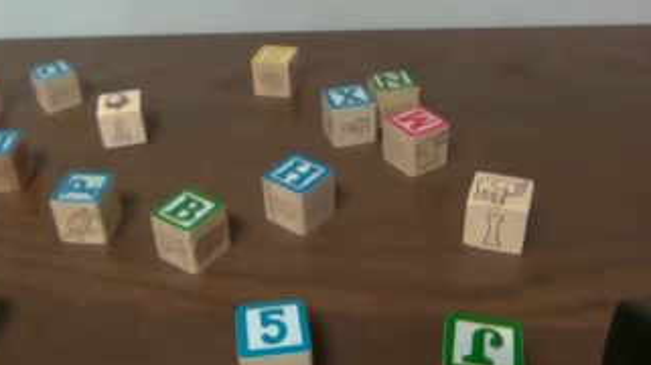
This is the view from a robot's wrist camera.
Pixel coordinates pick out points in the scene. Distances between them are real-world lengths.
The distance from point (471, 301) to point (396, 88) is 17.1 centimeters.
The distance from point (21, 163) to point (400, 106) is 25.7 centimeters.
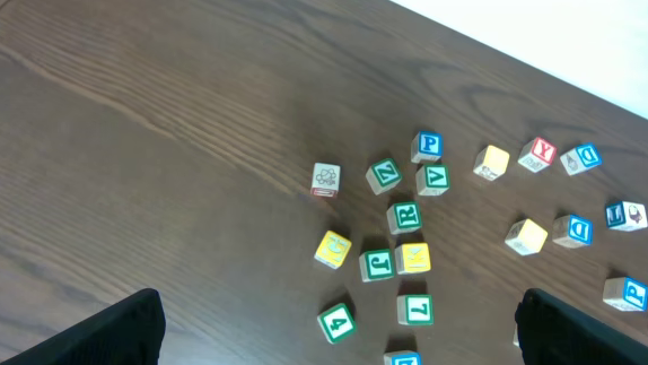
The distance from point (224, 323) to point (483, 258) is 31.1 centimeters.
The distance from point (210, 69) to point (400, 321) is 39.4 centimeters.
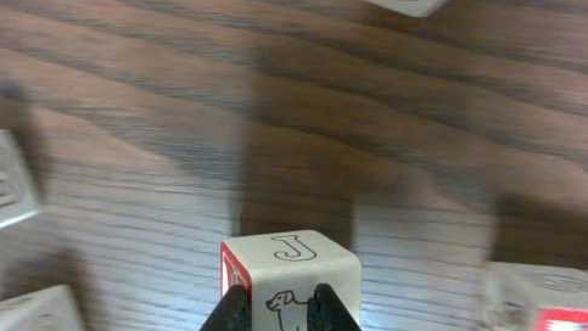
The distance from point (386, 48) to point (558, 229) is 7.7 centimeters.
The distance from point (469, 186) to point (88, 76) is 12.4 centimeters.
